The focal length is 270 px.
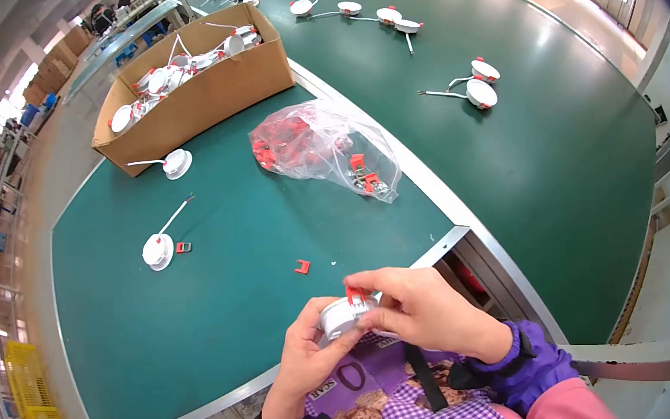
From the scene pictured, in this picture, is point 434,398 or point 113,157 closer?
point 434,398

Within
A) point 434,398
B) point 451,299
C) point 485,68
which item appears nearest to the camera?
point 451,299

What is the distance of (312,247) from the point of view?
1.277ft

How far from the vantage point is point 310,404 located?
35.4 cm

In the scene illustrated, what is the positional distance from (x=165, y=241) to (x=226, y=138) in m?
0.24

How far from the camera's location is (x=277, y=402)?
0.23 m

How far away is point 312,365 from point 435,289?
144 mm

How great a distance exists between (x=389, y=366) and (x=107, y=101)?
86.6 cm

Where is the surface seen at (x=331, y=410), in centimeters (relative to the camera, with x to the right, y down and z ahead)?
(-0.2, 31.7, 33.2)

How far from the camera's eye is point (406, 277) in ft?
0.70

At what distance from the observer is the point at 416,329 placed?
0.673 feet

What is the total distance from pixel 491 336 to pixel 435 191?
9.88 inches

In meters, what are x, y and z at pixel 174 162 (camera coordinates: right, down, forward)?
(-0.338, -0.104, 0.480)

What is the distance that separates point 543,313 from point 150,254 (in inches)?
27.32

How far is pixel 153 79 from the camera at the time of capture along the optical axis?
1.763 feet

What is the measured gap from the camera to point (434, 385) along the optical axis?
0.29 meters

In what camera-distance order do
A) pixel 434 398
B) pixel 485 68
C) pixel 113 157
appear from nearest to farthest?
pixel 434 398 → pixel 113 157 → pixel 485 68

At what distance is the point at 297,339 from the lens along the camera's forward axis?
0.24 meters

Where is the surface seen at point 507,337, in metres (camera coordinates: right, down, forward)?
(0.180, 0.129, 0.208)

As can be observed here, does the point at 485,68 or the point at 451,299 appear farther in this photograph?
the point at 485,68

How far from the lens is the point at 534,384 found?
7.50 inches

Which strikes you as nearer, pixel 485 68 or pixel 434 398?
pixel 434 398

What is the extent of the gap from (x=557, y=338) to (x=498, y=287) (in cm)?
15.7
